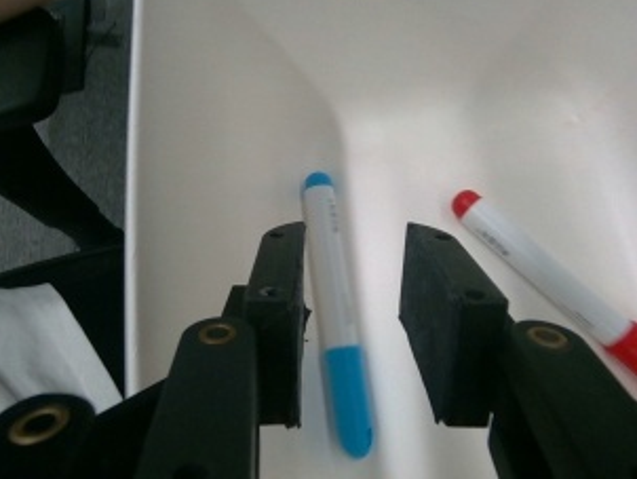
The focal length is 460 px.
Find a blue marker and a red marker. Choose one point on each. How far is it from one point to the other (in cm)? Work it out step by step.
Blue marker: at (349, 397), depth: about 20.1 cm
Red marker: at (625, 338), depth: about 18.9 cm
Offset across the image: about 11.7 cm
Depth offset = 20.1 - 18.9 = 1.2 cm
Straight-line distance = sqrt(offset across the image^2 + depth offset^2) = sqrt(11.7^2 + 1.2^2) = 11.8 cm
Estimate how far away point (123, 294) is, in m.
0.376
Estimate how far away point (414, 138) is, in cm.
24.2
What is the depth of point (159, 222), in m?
0.106
